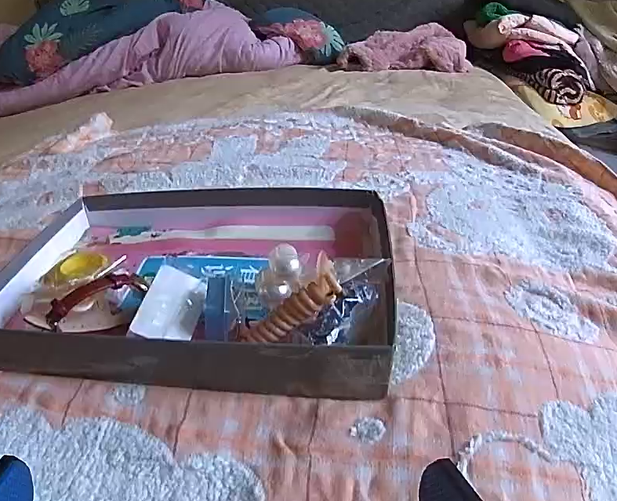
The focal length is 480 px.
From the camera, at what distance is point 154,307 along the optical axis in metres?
0.305

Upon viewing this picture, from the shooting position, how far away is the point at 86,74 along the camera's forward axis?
4.739 ft

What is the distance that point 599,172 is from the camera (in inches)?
23.62

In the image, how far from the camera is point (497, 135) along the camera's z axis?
76.9cm

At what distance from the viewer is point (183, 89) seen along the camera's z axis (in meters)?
1.304

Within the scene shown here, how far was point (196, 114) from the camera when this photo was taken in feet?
3.200

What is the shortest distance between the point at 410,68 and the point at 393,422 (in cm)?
140.2

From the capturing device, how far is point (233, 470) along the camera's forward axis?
0.758ft

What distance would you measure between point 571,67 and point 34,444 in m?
1.758

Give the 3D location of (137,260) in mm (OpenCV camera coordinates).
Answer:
(-150, 7, 406)

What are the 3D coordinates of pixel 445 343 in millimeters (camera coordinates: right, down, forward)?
(91, 57, 303)

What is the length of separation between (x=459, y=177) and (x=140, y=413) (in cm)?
48.6

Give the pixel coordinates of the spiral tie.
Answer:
[296, 306]

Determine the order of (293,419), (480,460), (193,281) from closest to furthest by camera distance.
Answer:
(480,460), (293,419), (193,281)

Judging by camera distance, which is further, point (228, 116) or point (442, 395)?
point (228, 116)

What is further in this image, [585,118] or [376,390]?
[585,118]

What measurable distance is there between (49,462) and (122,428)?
0.160 ft

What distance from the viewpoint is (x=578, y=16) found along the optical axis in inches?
59.18
